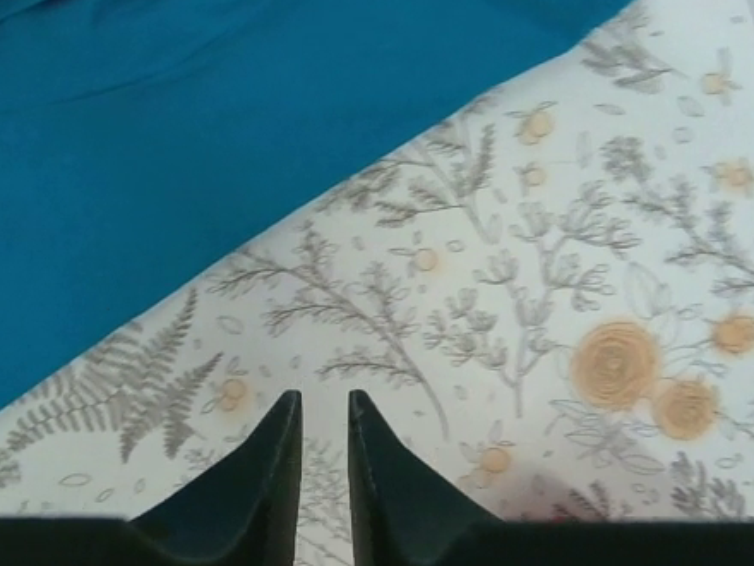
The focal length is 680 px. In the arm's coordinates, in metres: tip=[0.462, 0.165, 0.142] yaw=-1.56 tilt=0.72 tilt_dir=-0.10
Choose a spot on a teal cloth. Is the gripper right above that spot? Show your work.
Teal cloth: at (52, 103)
Where the gripper would land: (297, 316)
Offset right in the image ≈ -0.089 m
Offset up in the image ≈ 0.080 m
Image right, in the arm's axes = (cos(yaw), sin(yaw)) = (cos(-1.56), sin(-1.56)) = (0.011, -1.000)
Image up, in the arm's axes = (-sin(yaw), cos(yaw)) = (1.000, 0.011)
Move = offset right × image right + offset up × image up = -0.089 × (0.011, -1.000) + 0.080 × (1.000, 0.011) = (0.079, 0.090) m
Goal = tip + move = (0.462, 0.165) + (0.079, 0.090) = (0.541, 0.255) m
Distance to move = √(0.079² + 0.090²) = 0.120 m
Lined up (within 0.02 m)? 0.120 ≥ 0.02, so no
